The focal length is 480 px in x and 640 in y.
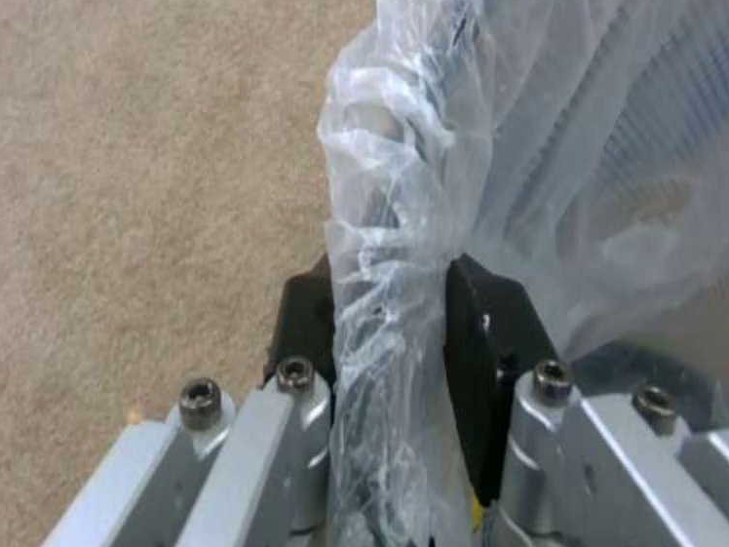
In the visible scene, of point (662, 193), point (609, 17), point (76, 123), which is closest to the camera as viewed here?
point (609, 17)

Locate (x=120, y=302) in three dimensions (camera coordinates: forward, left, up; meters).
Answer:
(0.385, 0.196, -0.018)

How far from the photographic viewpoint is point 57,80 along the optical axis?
491mm

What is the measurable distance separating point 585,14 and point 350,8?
14.45 inches

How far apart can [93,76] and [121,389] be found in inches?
10.45

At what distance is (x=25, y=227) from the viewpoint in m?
0.427

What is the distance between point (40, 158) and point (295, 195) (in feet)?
0.859

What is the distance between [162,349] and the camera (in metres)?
0.365

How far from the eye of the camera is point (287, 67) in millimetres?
448

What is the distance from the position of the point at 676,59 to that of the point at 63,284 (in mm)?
432

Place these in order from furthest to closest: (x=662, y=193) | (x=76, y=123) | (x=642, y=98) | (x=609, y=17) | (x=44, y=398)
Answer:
1. (x=76, y=123)
2. (x=44, y=398)
3. (x=662, y=193)
4. (x=642, y=98)
5. (x=609, y=17)

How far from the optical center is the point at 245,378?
1.146 ft

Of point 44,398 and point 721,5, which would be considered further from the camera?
point 44,398

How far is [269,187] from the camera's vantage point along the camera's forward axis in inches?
15.89

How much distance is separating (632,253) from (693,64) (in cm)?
6.2

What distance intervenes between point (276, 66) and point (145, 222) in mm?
159

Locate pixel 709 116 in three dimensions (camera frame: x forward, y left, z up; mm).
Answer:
(161, -114, 39)

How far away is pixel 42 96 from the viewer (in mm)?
486

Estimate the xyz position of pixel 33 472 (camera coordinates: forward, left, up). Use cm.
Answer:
(34.5, 24.1, -10.9)

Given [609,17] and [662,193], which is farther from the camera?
[662,193]

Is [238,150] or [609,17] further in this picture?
[238,150]

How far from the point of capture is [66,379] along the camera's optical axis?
0.368m

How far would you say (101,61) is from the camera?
19.32 inches
